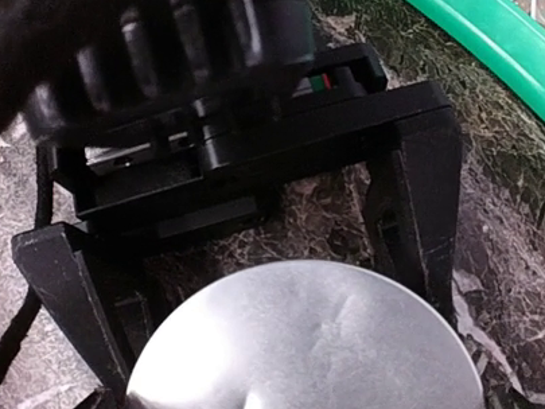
Find the depth of point x=117, y=386.
=> approx. 4.5 in
How far does point x=117, y=386 sit from point x=316, y=404?
=> approx. 2.3 in
distance from camera to point x=385, y=175?
=> approx. 5.2 in
how far between point x=385, y=175 and point x=377, y=284
=> approx. 1.7 in
How much is the distance from point x=275, y=308 to point x=285, y=267?
=> approx. 0.4 in
I want to know how far point x=316, y=404 is from the camera.
=> approx. 3.5 in
What distance separates point x=377, y=284 from the camera?
=> approx. 3.9 in
